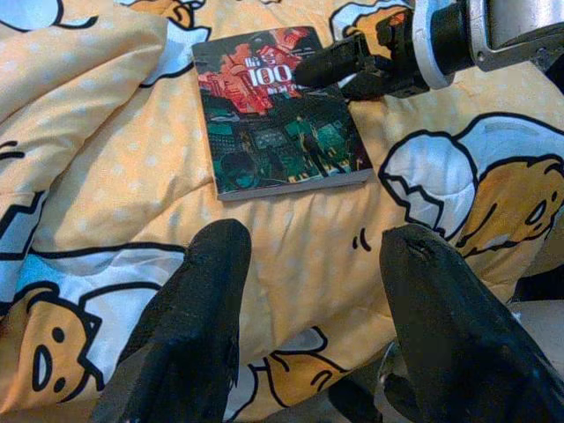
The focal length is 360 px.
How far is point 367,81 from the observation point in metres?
0.308

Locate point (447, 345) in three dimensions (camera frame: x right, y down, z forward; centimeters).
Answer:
(3.0, 2.5, 6.7)

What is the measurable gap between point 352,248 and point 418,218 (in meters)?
0.077

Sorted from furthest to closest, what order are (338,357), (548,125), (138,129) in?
(338,357) > (548,125) > (138,129)

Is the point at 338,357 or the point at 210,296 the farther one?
the point at 338,357

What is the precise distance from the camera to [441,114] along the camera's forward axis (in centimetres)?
35.2

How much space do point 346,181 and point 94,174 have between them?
21.2 cm

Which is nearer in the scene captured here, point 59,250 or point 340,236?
point 59,250

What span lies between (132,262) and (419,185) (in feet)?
0.886

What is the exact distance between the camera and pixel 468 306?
0.066 m

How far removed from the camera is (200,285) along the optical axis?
70 millimetres

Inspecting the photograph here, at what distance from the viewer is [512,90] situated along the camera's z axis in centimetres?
37.0

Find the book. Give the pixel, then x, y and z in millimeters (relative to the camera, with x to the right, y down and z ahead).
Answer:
[273,106], at (-12, -100, 340)

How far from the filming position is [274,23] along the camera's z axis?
0.405 m

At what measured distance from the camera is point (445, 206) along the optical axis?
368 millimetres

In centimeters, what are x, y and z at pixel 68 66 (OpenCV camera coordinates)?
(-17.4, -11.6, 28.4)

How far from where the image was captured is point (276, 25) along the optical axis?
0.403 meters

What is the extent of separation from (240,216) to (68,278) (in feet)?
0.468
